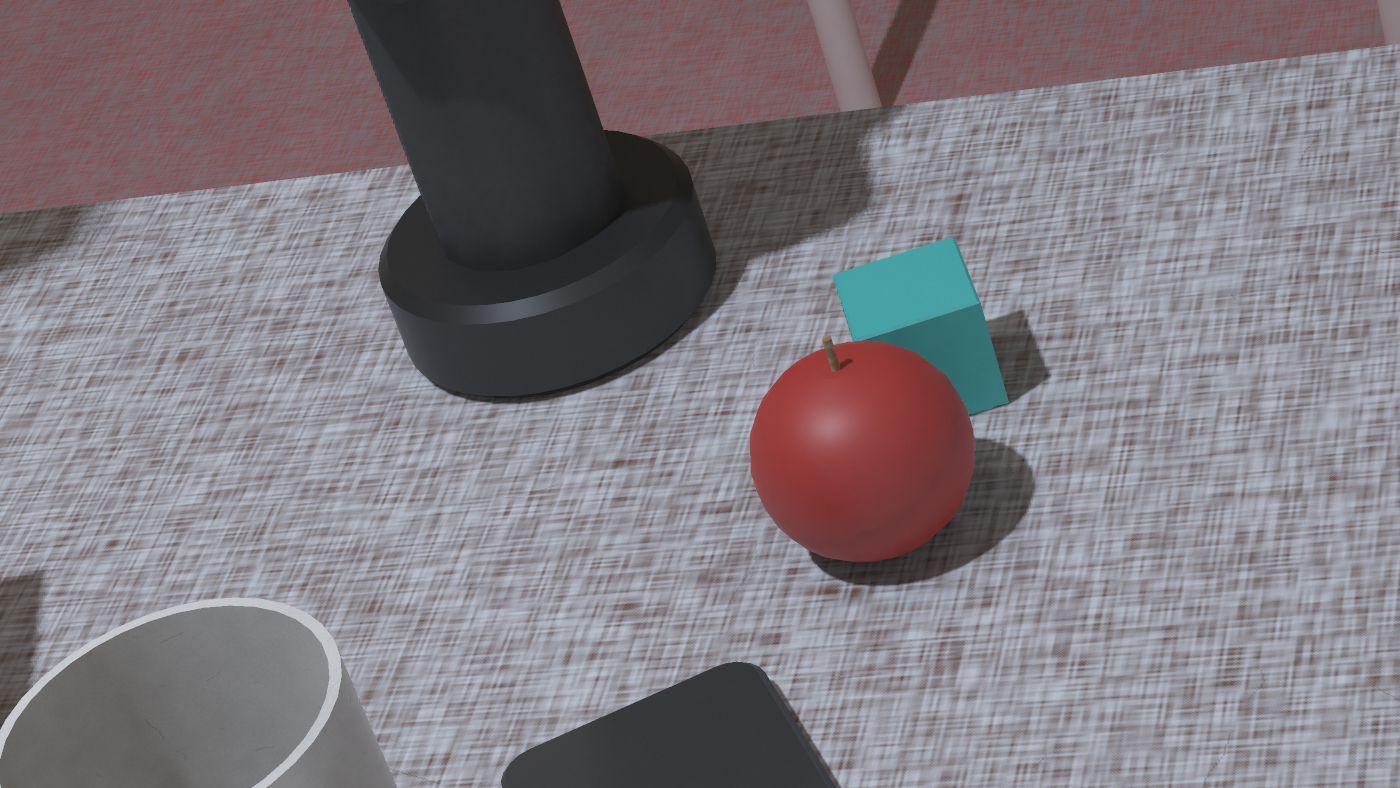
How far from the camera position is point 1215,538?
1.001 meters

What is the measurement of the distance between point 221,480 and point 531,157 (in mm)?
140

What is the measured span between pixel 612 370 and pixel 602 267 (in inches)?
1.29

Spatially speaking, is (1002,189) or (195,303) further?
(195,303)

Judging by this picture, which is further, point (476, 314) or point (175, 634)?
point (476, 314)

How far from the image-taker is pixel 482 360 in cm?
113.5

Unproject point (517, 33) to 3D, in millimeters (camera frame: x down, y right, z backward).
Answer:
(-104, -53, -1099)

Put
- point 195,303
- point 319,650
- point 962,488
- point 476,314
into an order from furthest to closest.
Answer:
point 195,303, point 476,314, point 962,488, point 319,650

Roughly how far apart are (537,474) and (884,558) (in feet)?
0.438

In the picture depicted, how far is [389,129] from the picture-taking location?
9.095ft

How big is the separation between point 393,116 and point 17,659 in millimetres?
193

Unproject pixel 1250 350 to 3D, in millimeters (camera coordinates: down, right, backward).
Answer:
(-12, 154, -1063)

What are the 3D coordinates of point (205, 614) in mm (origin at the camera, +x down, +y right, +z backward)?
(53, -120, -923)

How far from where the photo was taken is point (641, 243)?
1.131 meters

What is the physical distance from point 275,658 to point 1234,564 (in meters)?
0.251

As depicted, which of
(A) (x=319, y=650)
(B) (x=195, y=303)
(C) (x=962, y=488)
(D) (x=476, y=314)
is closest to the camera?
(A) (x=319, y=650)

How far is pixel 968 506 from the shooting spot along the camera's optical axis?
3.416ft

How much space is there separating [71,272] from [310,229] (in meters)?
0.086

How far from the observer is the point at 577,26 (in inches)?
111.02

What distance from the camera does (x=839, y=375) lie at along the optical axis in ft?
3.309

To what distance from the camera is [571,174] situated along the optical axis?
44.39 inches

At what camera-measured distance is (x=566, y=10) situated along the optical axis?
9.333 ft

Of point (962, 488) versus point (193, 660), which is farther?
point (962, 488)
